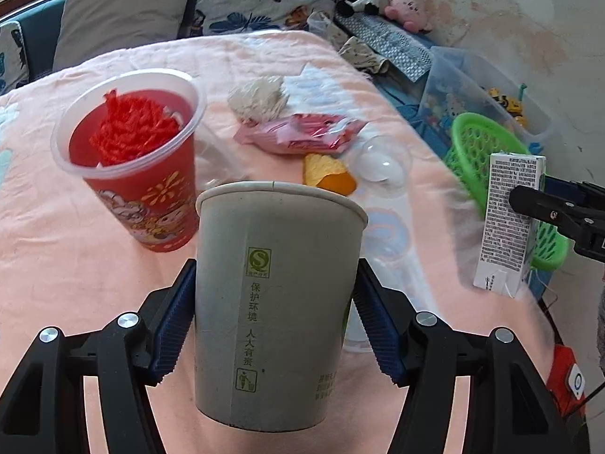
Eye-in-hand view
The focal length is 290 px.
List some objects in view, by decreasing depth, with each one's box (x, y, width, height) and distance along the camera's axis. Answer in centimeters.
1. clear plastic bin: [417, 46, 136, 108], 67.3 cm
2. green plastic basket: [445, 113, 124, 158], 38.8 cm
3. clear plastic lid: [347, 135, 65, 63], 29.1 cm
4. crumpled white plastic: [228, 76, 61, 51], 27.4 cm
5. pink snack wrapper: [234, 114, 133, 41], 24.6 cm
6. orange snack chip: [303, 153, 54, 43], 23.9 cm
7. red plastic cup: [51, 69, 155, 183], 14.4 cm

